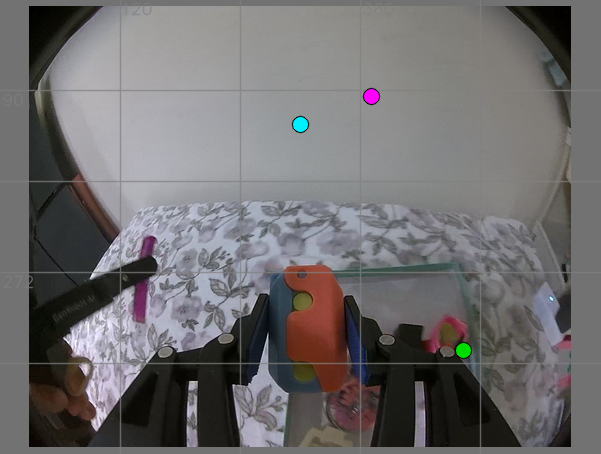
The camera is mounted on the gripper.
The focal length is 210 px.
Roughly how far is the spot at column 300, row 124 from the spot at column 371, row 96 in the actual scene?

0.142m

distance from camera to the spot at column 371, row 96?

0.270m

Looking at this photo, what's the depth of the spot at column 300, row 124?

0.346m

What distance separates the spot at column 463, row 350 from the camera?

0.158m

